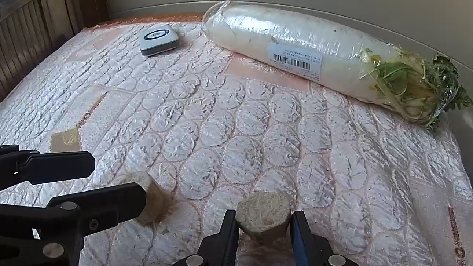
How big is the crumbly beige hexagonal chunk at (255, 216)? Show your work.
Actual size ≈ 2.7 cm
Edge pixels: (236, 214), (289, 220)
Size in pixels = sqrt((289 - 236)^2 + (220 - 214)^2) = 53 px
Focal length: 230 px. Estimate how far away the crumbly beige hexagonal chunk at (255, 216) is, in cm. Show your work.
Depth = focal length * actual size / size in pixels = 230 * 2.7 / 53 = 11.7 cm
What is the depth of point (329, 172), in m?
0.164
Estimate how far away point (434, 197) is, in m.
0.149
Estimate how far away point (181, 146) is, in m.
0.176
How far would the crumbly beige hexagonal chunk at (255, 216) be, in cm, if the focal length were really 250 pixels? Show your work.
Depth = focal length * actual size / size in pixels = 250 * 2.7 / 53 = 12.7 cm
